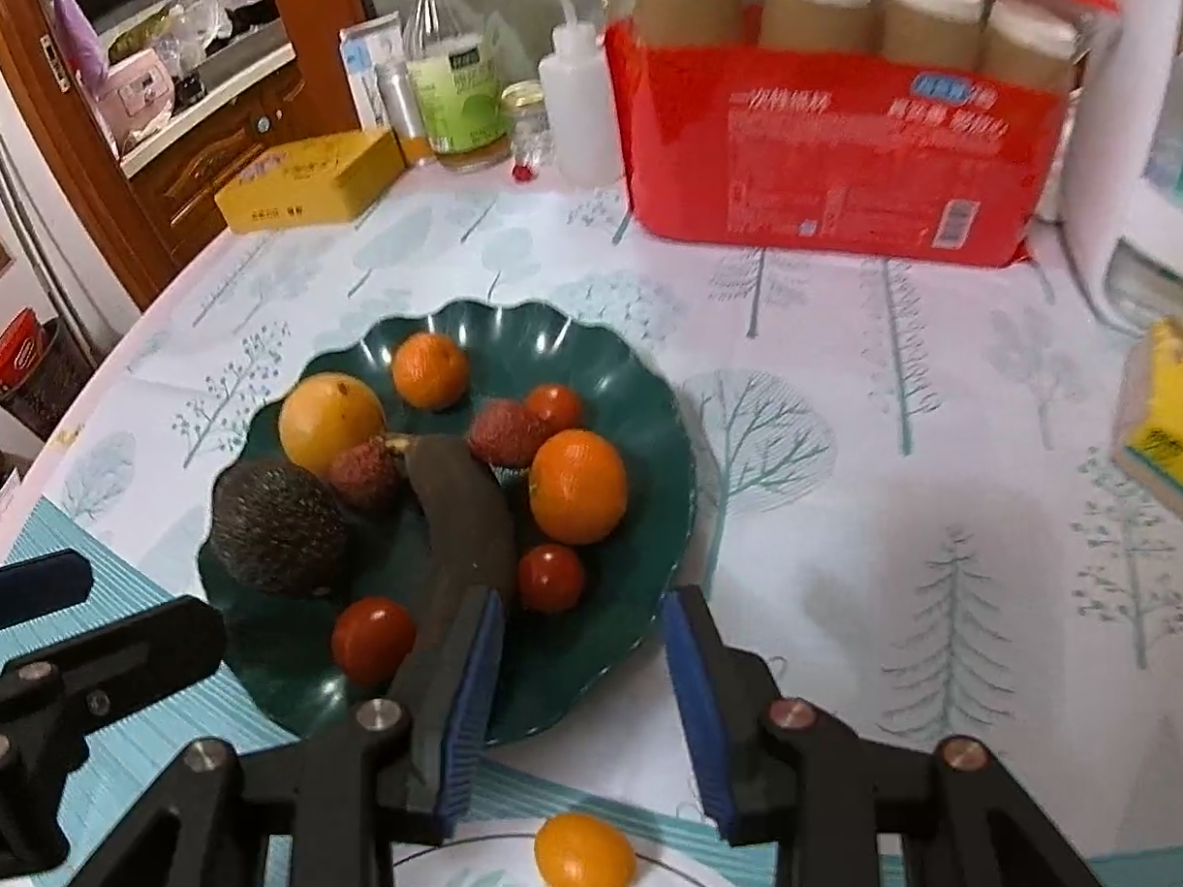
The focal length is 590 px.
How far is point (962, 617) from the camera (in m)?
0.205
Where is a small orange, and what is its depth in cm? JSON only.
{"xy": [576, 473], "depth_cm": 22.3}
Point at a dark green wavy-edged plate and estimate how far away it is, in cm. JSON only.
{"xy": [517, 346], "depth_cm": 30.7}
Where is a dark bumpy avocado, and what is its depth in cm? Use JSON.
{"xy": [280, 534], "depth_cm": 21.6}
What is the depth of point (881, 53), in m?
0.228
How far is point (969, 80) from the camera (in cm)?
21.7
